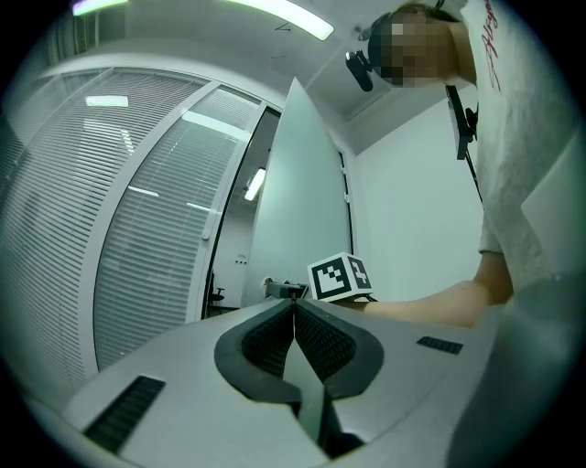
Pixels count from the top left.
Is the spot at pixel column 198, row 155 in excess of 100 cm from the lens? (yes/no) no
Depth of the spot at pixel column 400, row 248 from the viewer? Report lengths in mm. 861 mm
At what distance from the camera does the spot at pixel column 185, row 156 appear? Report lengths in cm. 51.0 cm
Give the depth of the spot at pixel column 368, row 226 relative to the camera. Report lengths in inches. 45.2 in
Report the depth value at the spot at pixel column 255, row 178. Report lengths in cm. 258.3 cm
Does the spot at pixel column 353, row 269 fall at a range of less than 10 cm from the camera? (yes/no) no
